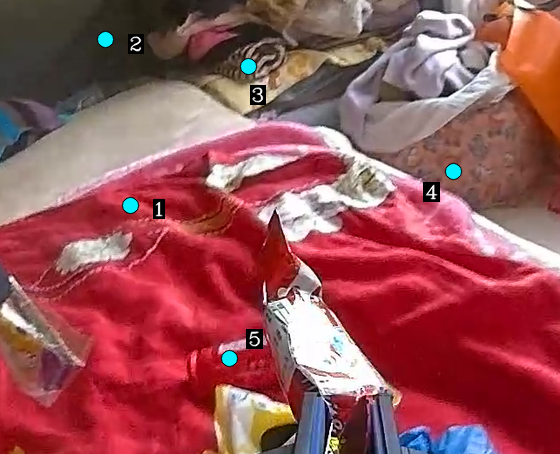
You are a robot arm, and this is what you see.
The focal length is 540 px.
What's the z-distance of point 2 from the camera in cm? approximately 202.8cm
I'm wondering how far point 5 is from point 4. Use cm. approximately 122.9cm
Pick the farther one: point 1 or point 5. point 1
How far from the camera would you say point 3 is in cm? approximately 167.0cm
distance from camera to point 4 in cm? approximately 143.4cm
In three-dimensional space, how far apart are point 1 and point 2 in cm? approximately 161.9cm
